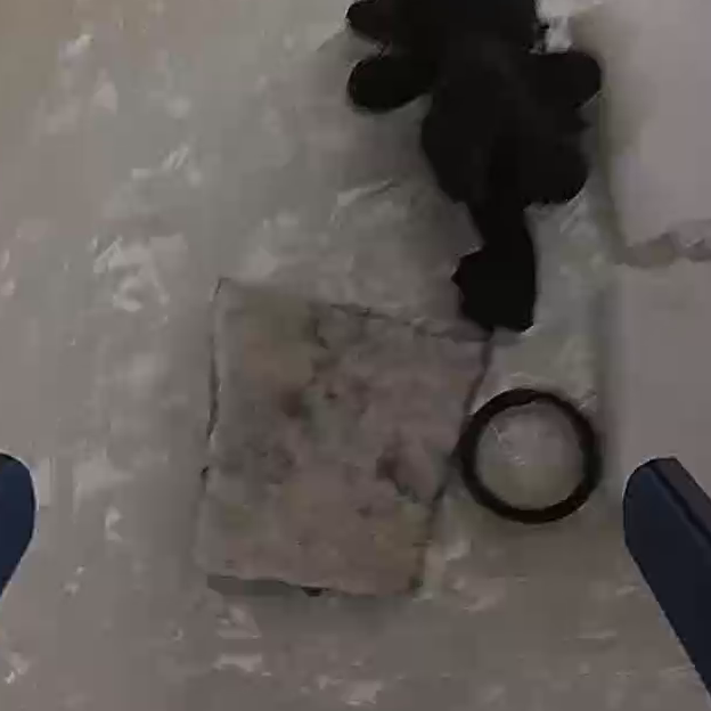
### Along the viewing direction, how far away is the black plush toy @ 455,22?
25.2 centimeters

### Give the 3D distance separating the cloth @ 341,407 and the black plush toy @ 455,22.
14.8 centimeters

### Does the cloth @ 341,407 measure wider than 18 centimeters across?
no

